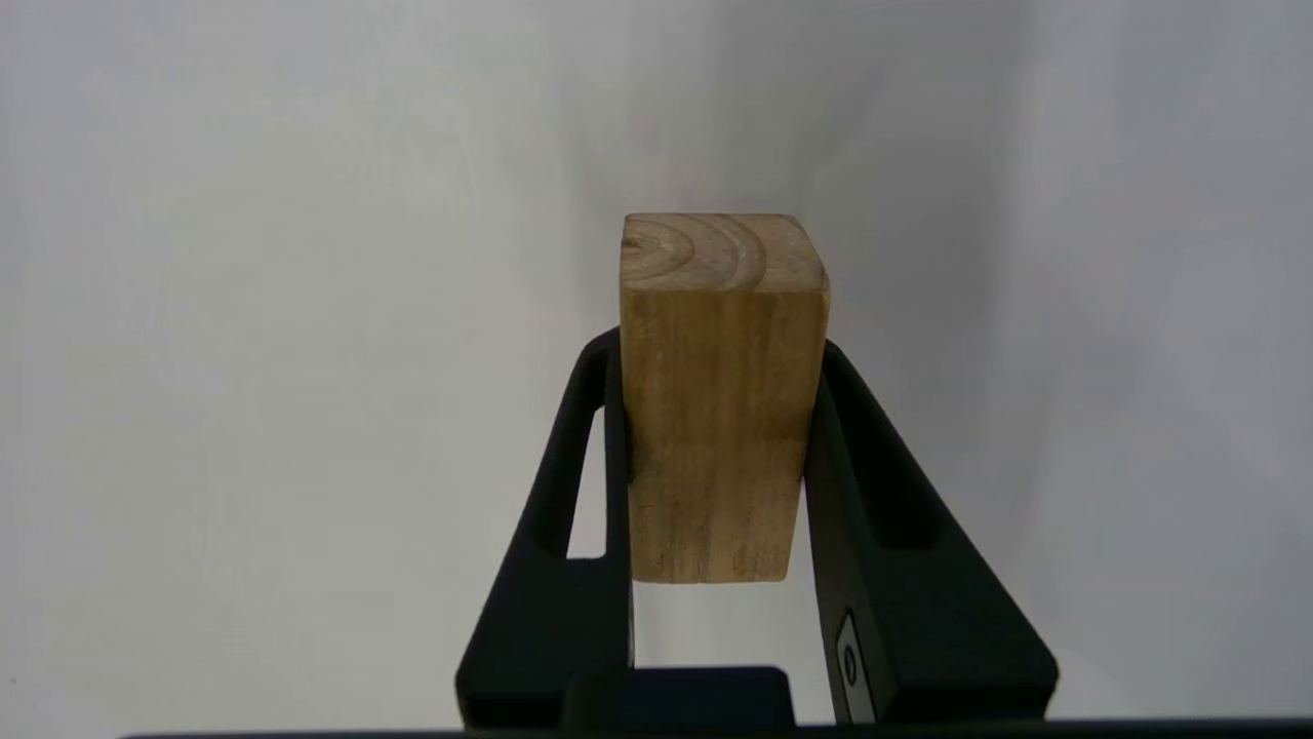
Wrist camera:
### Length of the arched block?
close to 6.9 cm

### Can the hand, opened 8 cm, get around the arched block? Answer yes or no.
yes

